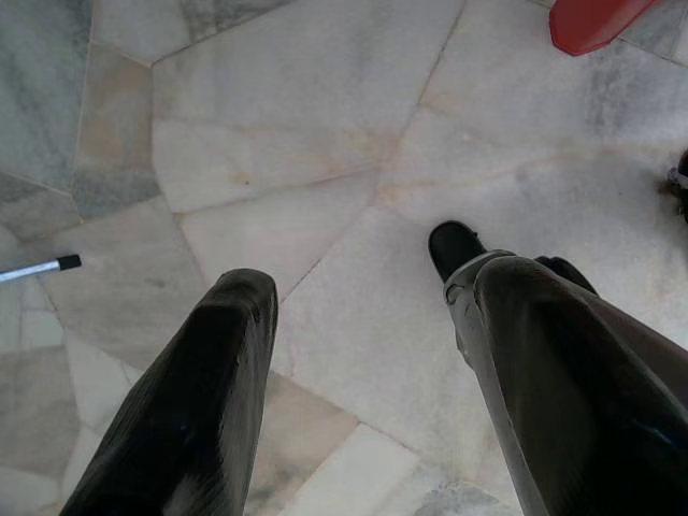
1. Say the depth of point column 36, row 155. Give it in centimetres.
72.1 centimetres
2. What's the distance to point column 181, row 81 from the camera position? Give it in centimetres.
65.0 centimetres
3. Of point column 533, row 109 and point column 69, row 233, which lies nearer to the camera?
point column 533, row 109
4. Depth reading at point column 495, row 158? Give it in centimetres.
60.1 centimetres
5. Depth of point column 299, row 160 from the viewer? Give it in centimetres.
64.1 centimetres
